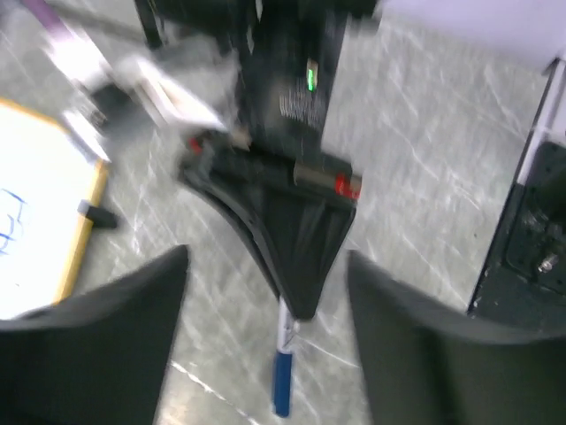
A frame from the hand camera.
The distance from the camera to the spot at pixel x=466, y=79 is 49.9 centimeters.
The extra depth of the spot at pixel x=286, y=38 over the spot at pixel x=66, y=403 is 12.4 centimeters.
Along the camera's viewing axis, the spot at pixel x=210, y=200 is 21.1 centimeters out.
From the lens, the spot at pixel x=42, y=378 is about 6.0 centimeters away.
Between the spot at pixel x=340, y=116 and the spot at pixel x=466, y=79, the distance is 21.1 centimeters.
